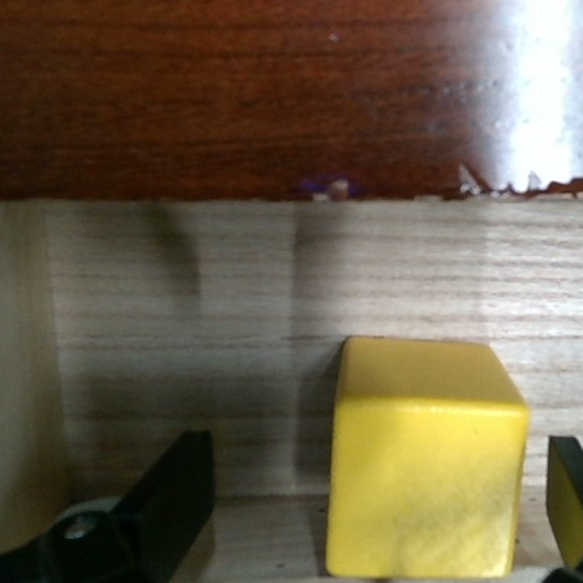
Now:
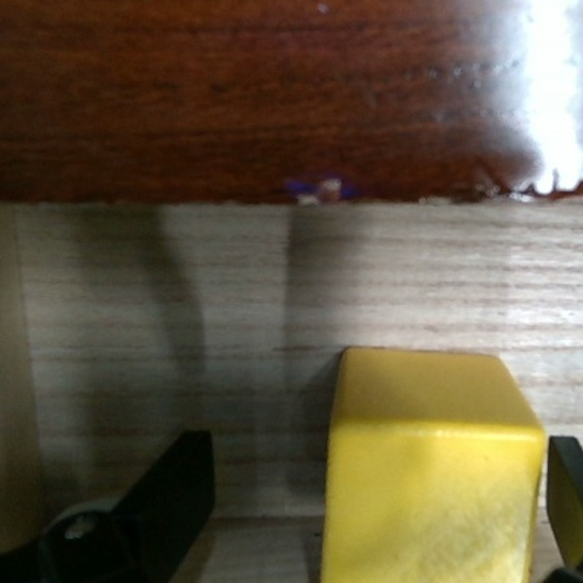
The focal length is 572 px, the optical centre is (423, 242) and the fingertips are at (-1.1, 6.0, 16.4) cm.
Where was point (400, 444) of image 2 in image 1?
[397, 419]
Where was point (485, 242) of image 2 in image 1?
[476, 239]
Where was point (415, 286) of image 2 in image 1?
[412, 280]
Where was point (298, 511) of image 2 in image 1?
[303, 489]
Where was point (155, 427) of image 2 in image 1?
[171, 411]
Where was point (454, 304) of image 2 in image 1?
[447, 296]
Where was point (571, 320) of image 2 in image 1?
[556, 311]
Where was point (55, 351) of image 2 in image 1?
[79, 340]
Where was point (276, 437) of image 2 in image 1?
[283, 421]
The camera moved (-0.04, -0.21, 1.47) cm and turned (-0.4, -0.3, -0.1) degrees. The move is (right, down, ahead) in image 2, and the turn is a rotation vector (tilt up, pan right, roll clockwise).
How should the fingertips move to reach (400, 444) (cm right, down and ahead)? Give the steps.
In image 1: (397, 419)
Lens distortion: small
Without the rotation = (397, 419) rotated by (0.4, 0.3, 0.1) degrees = (400, 415)
Parallax in y = 415 − 444 = -29 px
Pixels from centre = 415 − 242 = 173 px
Depth = (focal length × move down − pixels from centre × move ahead) / parallax = (572 × (-0.21) − 173 × 1.47) / (-29) = (-120.12 − 254.31) / (-29) = -374.43 / (-29) = 12.9 cm
Right of the camera = (x − centre x) × depth / focal length = (400 − 423) × 12.9 / 572 = -0.5 cm
Down from the camera = (y − centre y) × depth / focal length = (444 − 242) × 12.9 / 572 = 4.6 cm
Offset = (right, down, depth) − fingertips = (-0.5, 4.6, 12.9) − (-1.1, 6.0, 16.4) = (0.6, -1.4, -3.5) cm
Would the fingertips close on that exact spot? maybe
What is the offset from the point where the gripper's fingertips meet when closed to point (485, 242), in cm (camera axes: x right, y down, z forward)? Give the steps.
In image 1: (476, 239)
Lens distortion: small
Without the rotation = (476, 239) rotated by (0.4, 0.3, 0.1) degrees = (479, 235)
Parallax in y = 235 − 242 = -7 px, too small to triangulate
Depth by eye ≈ 16.9 cm
Right of the camera = (x − centre x) × depth / focal length = (485 − 423) × 16.9 / 572 = 1.8 cm
Down from the camera = (y − centre y) × depth / focal length = (242 − 242) × 16.9 / 572 = 0.0 cm
Offset = (right, down, depth) − fingertips = (1.8, 0.0, 16.9) − (-1.1, 6.0, 16.4) = (2.9, -6.0, 0.5) cm
Would the fingertips close on that exact spot? no
